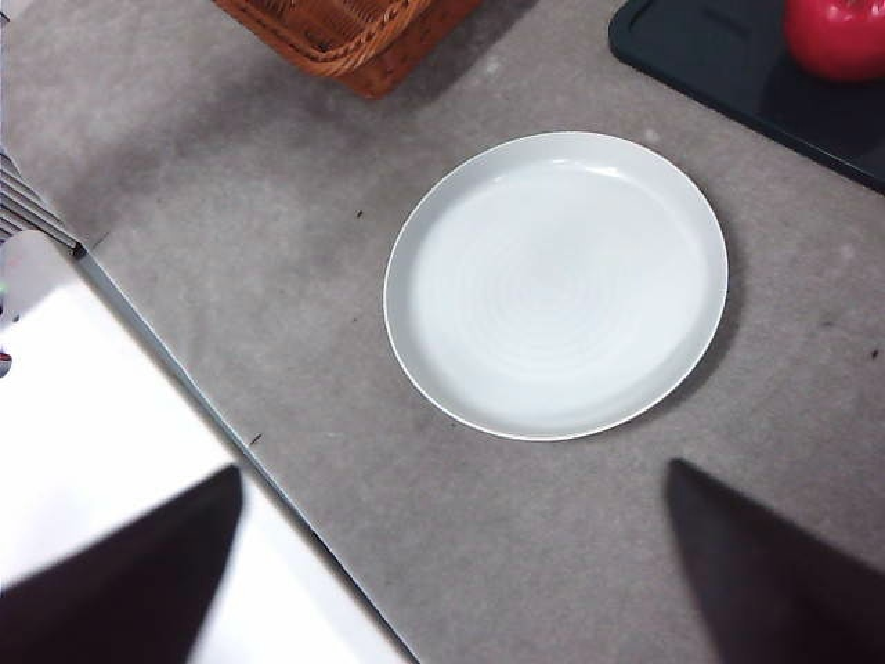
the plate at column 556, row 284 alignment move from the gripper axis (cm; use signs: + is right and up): 5.8, -3.1
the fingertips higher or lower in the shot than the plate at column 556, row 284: lower
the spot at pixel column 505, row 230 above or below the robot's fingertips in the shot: above
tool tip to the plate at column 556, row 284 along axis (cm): 23.2
